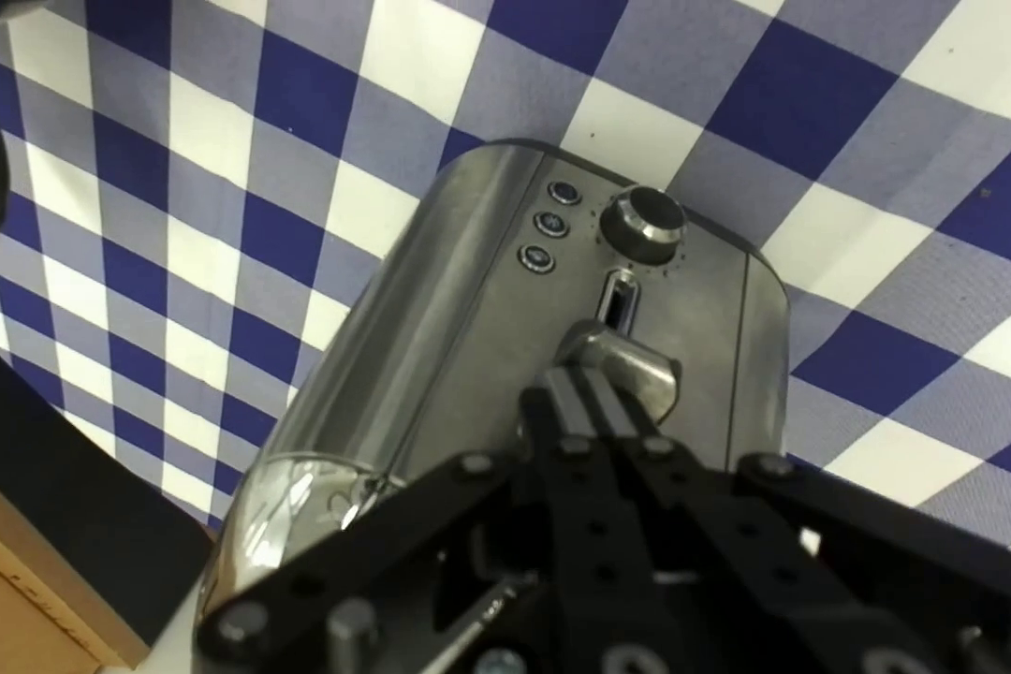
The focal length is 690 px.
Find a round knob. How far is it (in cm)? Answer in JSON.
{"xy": [645, 224], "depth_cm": 22.3}
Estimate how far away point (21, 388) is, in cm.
74.6
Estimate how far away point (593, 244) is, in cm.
22.9
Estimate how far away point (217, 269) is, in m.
0.380
